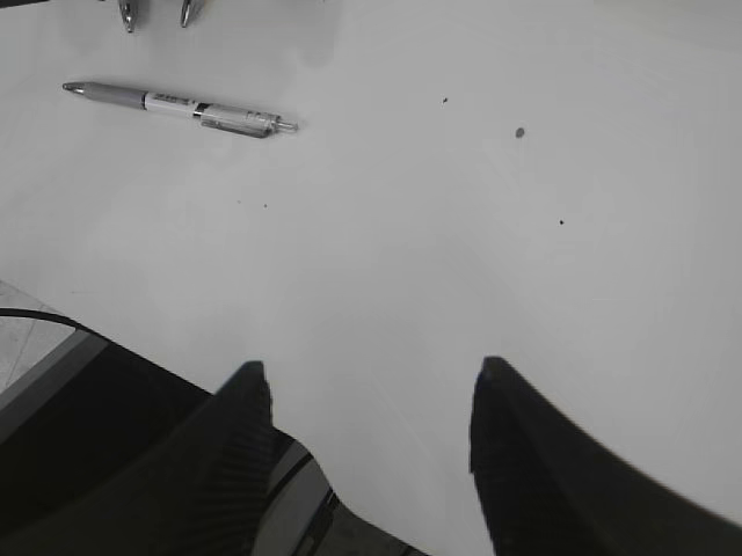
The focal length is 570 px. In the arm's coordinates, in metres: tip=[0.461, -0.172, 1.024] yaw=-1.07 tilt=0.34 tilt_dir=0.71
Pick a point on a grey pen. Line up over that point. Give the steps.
Grey pen: at (227, 118)
Going straight down, the gripper lands at: (388, 261)
Error right in the picture ~ -0.101 m
Error up in the picture ~ 0.089 m
Picture right, in the arm's axes = (cos(yaw), sin(yaw)) = (cos(-1.07), sin(-1.07)) = (0.480, -0.877)
Picture up, in the arm's axes = (-sin(yaw), cos(yaw)) = (0.877, 0.480)
Move = error right * picture right + error up * picture up = -0.101 * (0.480, -0.877) + 0.089 * (0.877, 0.480) = (0.030, 0.131) m
New position = tip + move = (0.461, -0.172) + (0.030, 0.131) = (0.491, -0.041) m
Distance to move = sqrt(0.030**2 + 0.131**2) = 0.134 m
Lined up before moving (within 0.02 m)? 0.134 >= 0.02, so no
